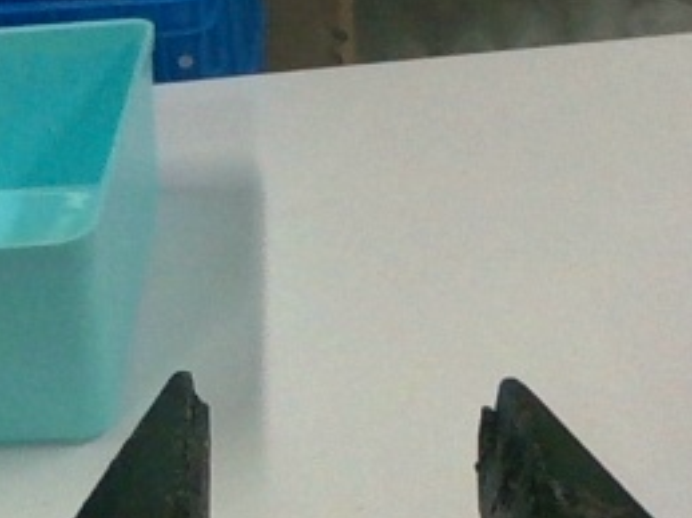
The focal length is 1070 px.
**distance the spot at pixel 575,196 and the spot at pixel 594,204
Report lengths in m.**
0.013 meters

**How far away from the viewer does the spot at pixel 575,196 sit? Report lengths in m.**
0.593 meters

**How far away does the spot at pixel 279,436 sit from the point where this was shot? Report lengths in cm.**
43.5 centimeters

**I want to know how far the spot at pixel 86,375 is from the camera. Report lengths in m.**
0.403 meters

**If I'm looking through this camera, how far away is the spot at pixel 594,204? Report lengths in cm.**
58.5 centimeters

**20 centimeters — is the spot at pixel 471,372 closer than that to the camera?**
no

